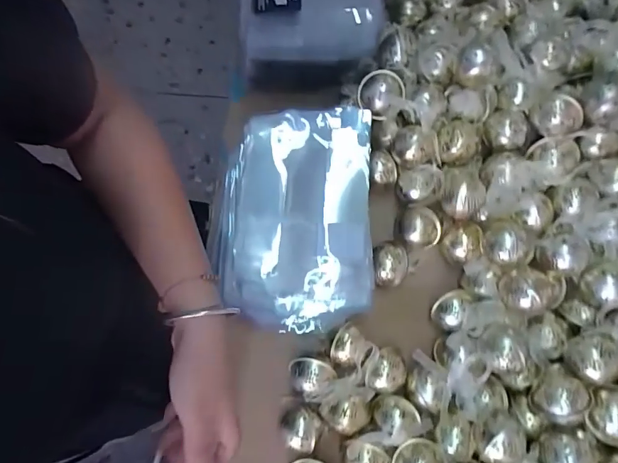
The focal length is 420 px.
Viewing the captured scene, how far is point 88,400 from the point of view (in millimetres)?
484

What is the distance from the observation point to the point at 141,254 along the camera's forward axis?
13.93 inches

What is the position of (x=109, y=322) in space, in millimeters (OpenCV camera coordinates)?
(-244, 112, 513)

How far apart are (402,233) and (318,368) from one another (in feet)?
0.675

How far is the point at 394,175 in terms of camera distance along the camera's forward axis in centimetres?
57.4

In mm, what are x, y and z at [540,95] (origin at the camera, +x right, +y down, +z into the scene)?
(282, -165, 505)

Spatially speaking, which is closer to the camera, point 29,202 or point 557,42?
point 29,202

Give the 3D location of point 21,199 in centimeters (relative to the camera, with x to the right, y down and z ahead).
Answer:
(-31.6, -3.5, 46.2)

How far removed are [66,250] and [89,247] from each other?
0.025 meters

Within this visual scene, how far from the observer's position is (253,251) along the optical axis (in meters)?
0.513

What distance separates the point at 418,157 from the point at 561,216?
7.38 inches

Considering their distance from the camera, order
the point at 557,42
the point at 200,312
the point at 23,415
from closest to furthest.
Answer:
1. the point at 200,312
2. the point at 23,415
3. the point at 557,42

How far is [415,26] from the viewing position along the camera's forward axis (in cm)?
64.1

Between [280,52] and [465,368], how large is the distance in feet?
1.456

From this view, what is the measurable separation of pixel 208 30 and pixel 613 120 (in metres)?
1.549

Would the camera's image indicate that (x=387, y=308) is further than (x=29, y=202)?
Yes

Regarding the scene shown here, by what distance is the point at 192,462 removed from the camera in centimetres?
30.2

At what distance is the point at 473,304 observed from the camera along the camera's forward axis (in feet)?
1.649

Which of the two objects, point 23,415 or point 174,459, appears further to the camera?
point 23,415

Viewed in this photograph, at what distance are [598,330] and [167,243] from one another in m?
0.480

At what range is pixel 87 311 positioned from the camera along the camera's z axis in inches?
19.83

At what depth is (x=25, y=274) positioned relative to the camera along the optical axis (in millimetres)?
479

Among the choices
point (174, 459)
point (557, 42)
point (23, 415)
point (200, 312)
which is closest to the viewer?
point (200, 312)
